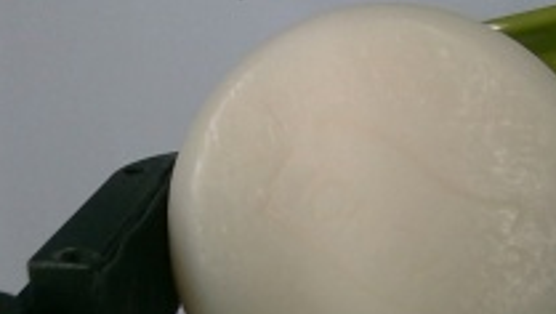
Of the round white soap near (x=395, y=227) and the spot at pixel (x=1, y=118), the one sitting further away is the spot at pixel (x=1, y=118).
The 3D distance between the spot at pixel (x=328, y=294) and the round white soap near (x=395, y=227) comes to 1.2 centimeters.
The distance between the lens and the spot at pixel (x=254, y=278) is 7.4 centimeters.
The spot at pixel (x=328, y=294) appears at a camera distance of 7.2 centimeters.
